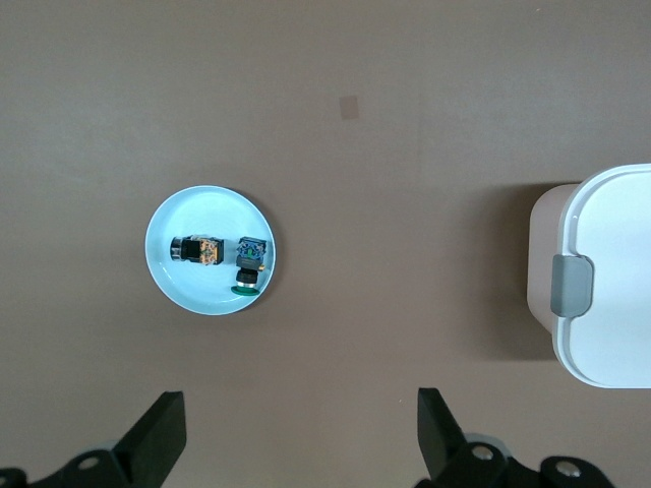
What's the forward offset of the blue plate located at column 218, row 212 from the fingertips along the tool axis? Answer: About 39.7 centimeters along the axis.
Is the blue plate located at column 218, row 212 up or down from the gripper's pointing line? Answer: It's up.
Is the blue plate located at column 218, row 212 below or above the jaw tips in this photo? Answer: In the photo, the blue plate located at column 218, row 212 is above the jaw tips.
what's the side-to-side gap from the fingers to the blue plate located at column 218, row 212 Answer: About 14.5 centimeters to the left, I think.
